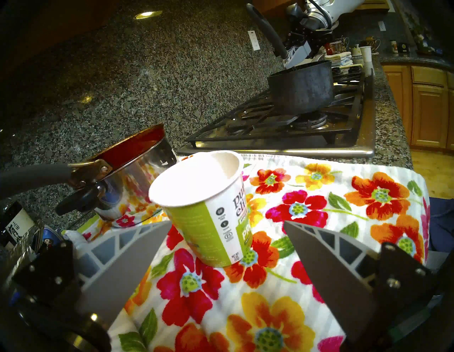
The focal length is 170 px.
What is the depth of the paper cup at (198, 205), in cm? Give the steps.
True size ≈ 11.2 cm
Edge pixels: (193, 155), (205, 264)
Size in the image = √((205 - 193)² + (264 - 155)²) = 110 px
Distance = focal length × true size / size in the image = 170 × 11.2 / 110 = 17.3 cm
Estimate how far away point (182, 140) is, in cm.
63.4
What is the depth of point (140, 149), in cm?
25.6
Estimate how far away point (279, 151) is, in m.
0.32
